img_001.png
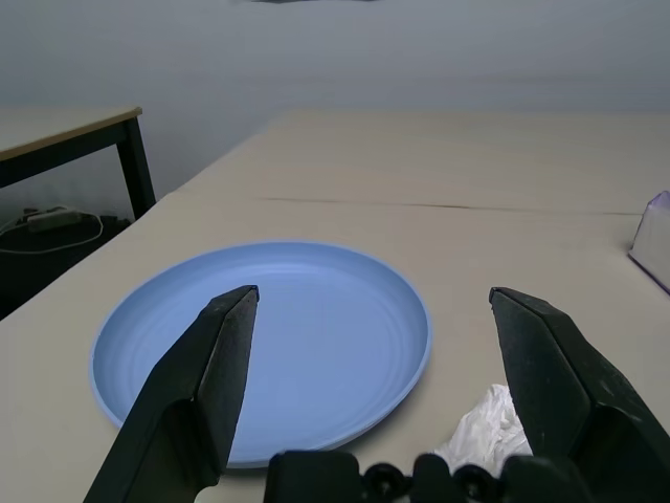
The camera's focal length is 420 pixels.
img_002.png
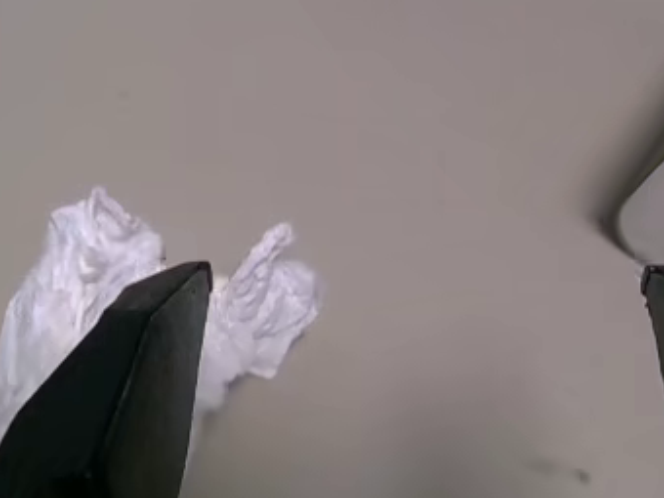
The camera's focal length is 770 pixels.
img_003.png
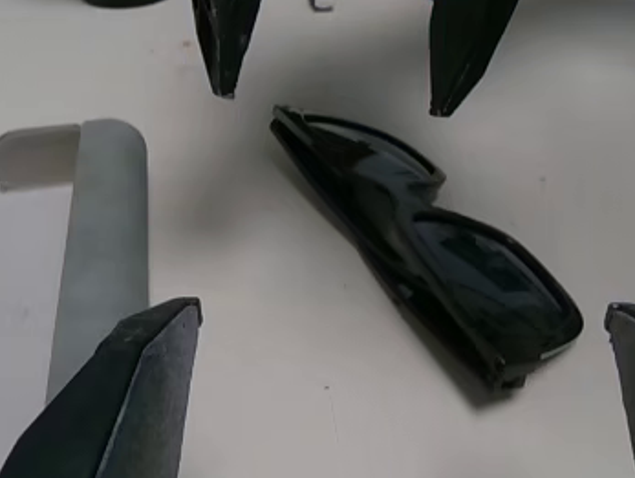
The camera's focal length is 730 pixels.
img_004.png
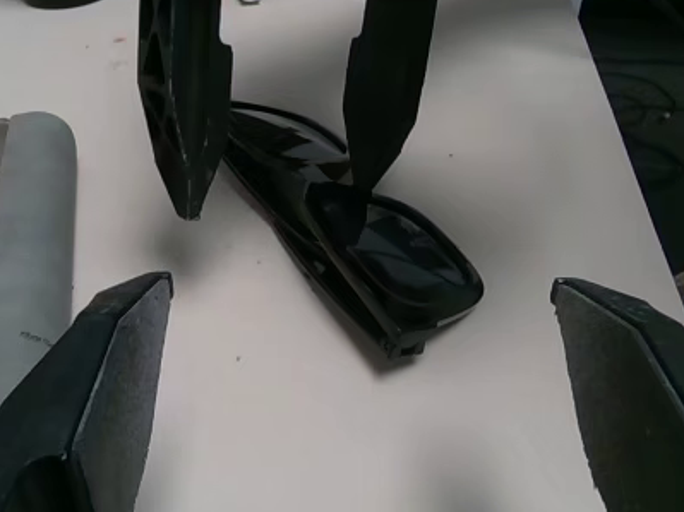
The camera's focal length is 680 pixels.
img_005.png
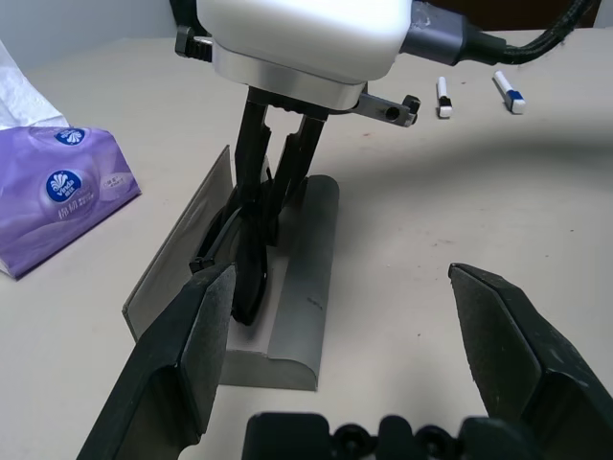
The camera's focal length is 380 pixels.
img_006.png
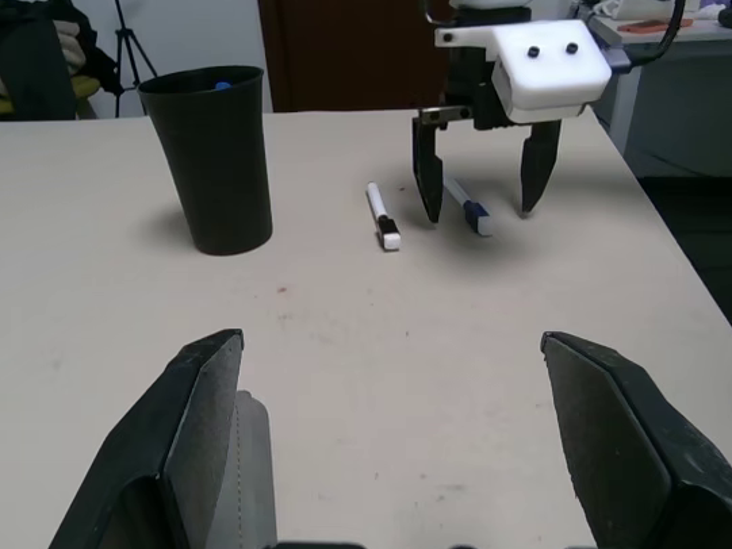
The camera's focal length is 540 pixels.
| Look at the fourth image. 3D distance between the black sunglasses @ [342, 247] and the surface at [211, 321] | 45 mm |
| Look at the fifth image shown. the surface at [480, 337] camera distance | 96 mm |
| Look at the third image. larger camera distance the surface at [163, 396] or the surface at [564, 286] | the surface at [564, 286] |
